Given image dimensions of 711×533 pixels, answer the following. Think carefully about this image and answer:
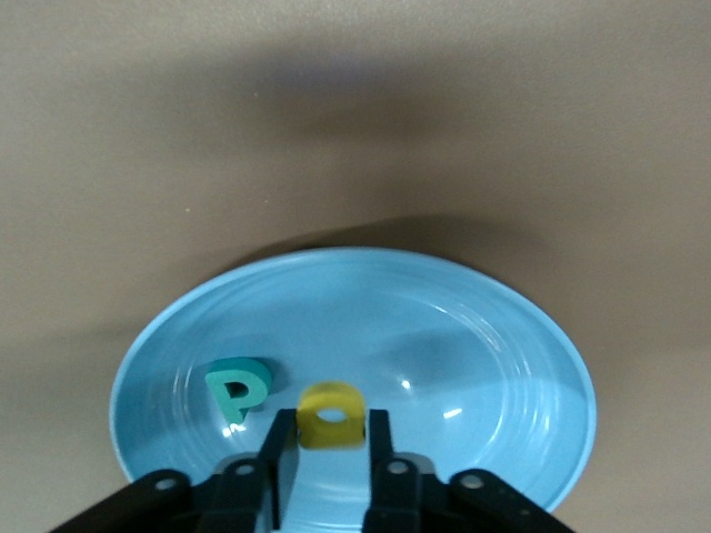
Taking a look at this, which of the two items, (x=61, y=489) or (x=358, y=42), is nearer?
(x=358, y=42)

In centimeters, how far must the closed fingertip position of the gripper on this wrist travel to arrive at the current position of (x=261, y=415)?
4.6

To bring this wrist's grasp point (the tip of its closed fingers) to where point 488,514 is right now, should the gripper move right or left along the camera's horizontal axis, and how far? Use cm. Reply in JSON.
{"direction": "right", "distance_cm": 4.0}

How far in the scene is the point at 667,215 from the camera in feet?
0.51

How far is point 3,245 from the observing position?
15.9 cm

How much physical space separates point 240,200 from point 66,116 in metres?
0.06

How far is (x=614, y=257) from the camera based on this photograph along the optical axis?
0.534 ft

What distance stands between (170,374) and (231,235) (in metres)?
0.07

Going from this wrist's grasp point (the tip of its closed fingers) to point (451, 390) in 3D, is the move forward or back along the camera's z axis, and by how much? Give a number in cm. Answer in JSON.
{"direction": "forward", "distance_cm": 2.3}

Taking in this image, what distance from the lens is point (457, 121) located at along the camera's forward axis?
0.454 feet

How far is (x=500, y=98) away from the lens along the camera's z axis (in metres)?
0.14

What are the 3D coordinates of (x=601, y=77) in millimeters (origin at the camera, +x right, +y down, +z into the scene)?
(75, -60, 132)

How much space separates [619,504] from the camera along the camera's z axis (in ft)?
0.79

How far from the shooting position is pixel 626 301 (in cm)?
17.3

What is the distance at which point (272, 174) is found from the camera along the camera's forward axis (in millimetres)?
147

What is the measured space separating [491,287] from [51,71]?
155 millimetres

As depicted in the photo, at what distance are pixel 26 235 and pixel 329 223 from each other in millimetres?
112

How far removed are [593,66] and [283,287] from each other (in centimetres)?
12.4

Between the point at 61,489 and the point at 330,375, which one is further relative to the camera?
the point at 61,489

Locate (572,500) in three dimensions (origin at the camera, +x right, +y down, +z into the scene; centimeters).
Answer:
(11.9, 12.8, 23.8)

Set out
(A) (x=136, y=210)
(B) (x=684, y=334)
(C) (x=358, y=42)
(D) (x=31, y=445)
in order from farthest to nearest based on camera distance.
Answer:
(D) (x=31, y=445), (B) (x=684, y=334), (A) (x=136, y=210), (C) (x=358, y=42)

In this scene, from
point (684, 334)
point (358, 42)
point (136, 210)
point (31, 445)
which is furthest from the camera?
point (31, 445)

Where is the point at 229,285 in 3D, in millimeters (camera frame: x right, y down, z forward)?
(-46, 5, 154)

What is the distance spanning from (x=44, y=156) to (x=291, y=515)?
0.652 ft

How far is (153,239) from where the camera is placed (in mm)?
158

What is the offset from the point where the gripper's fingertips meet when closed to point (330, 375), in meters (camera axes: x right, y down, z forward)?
(-0.002, -0.018, 0.020)

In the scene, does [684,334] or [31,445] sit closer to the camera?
[684,334]
